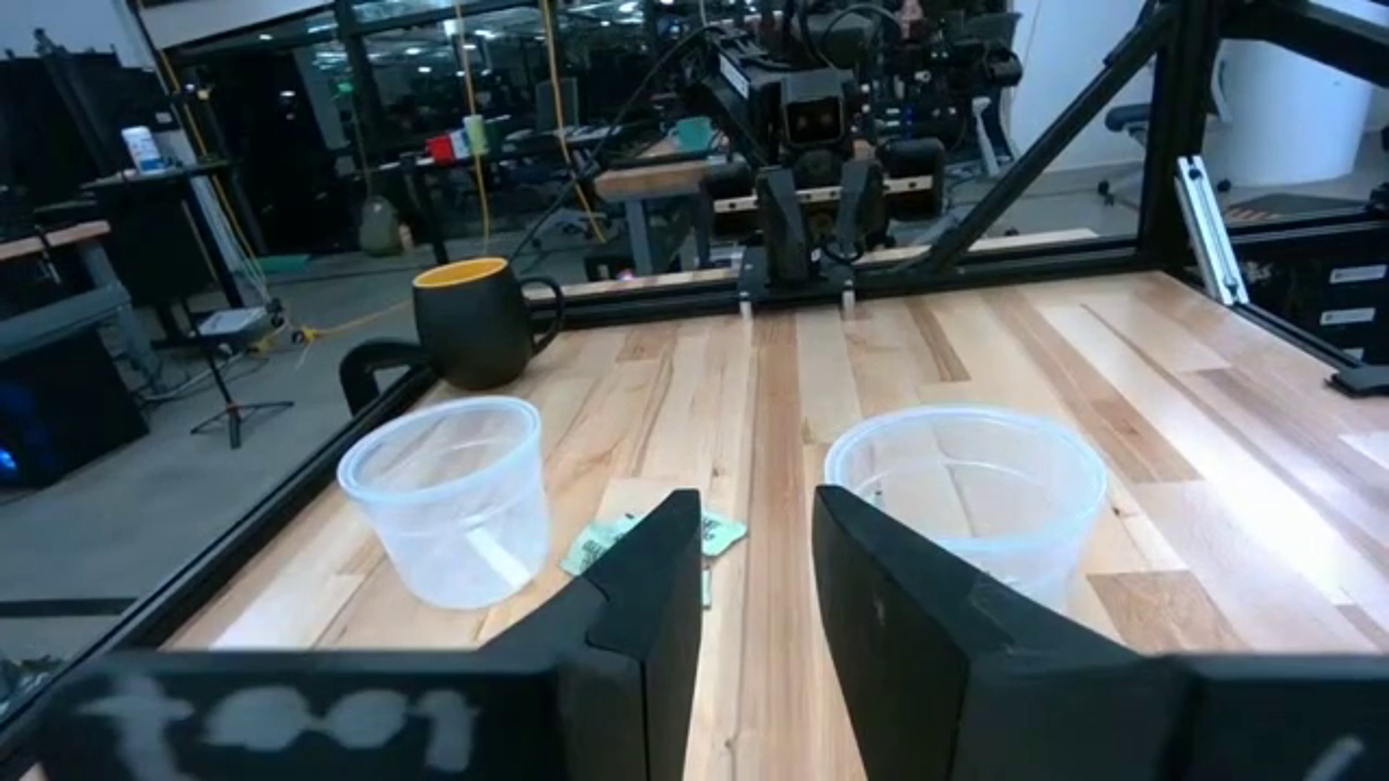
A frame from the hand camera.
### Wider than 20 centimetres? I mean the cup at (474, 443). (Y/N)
N

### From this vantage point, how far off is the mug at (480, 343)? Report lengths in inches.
24.7 inches

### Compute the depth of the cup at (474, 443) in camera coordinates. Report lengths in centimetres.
41.4 centimetres

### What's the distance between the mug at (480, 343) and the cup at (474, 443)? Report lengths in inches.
9.2 inches

